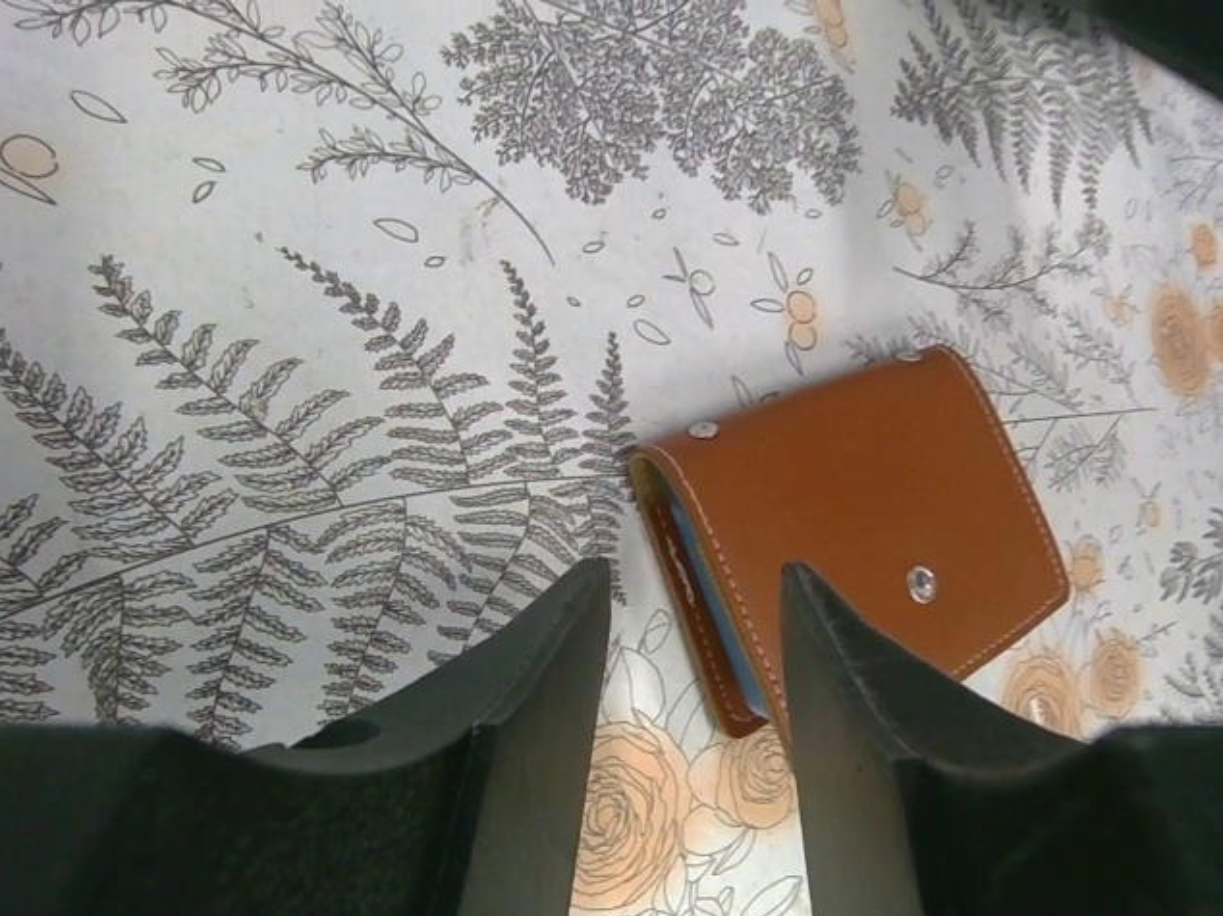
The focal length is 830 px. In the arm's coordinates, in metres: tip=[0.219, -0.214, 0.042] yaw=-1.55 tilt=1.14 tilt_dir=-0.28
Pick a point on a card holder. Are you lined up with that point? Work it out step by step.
Card holder: at (855, 477)
Where the gripper would land if it went straight down: (601, 584)
Error right in the image ≈ 0.054 m
Error up in the image ≈ 0.026 m
Image right, in the arm's axes = (cos(yaw), sin(yaw)) = (cos(-1.55), sin(-1.55)) = (0.021, -1.000)
Image up, in the arm's axes = (-sin(yaw), cos(yaw)) = (1.000, 0.021)
Move = error right · image right + error up · image up = 0.054 · (0.021, -1.000) + 0.026 · (1.000, 0.021) = (0.027, -0.053) m
Goal = tip + move = (0.219, -0.214) + (0.027, -0.053) = (0.246, -0.267) m
Length of the move = √(0.027² + (-0.053)²) = 0.059 m
Lined up (within 0.02 m)? 0.059 ≥ 0.02, so no
